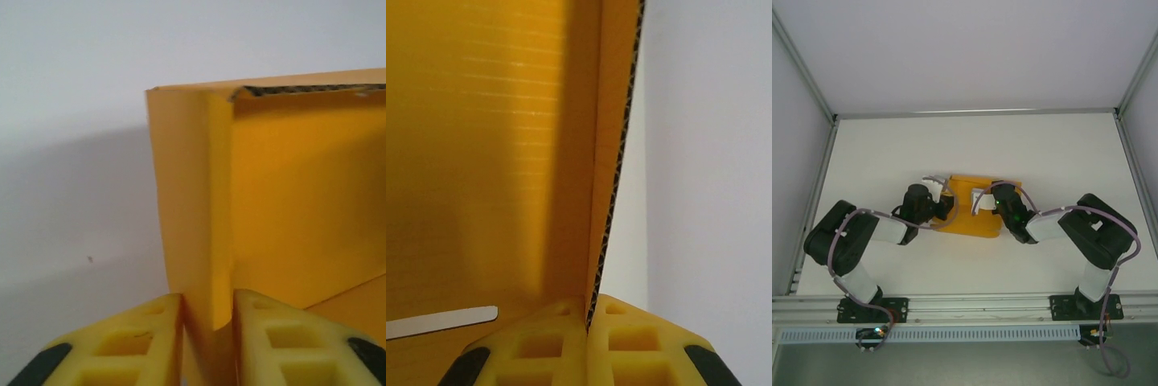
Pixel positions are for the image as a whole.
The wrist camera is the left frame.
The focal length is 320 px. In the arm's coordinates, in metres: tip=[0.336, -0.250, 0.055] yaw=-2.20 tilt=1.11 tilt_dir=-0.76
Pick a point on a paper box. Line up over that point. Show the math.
Paper box: pixel (329, 209)
Spot straight below the gripper: (204, 310)
Error right in the picture ≈ 0.067 m
Error up in the picture ≈ 0.057 m
Picture right, in the arm's axes = (cos(yaw), sin(yaw)) = (cos(-2.20), sin(-2.20)) = (-0.589, -0.808)
Picture up, in the arm's axes = (-sin(yaw), cos(yaw)) = (0.808, -0.589)
Move = error right · picture right + error up · picture up = 0.067 · (-0.589, -0.808) + 0.057 · (0.808, -0.589) = (0.007, -0.088) m
Target = tip + move = (0.336, -0.250) + (0.007, -0.088) = (0.343, -0.338) m
Length of the move = √(0.007² + (-0.088)²) = 0.088 m
Lined up before moving (within 0.02 m)? 0.088 ≥ 0.02, so no
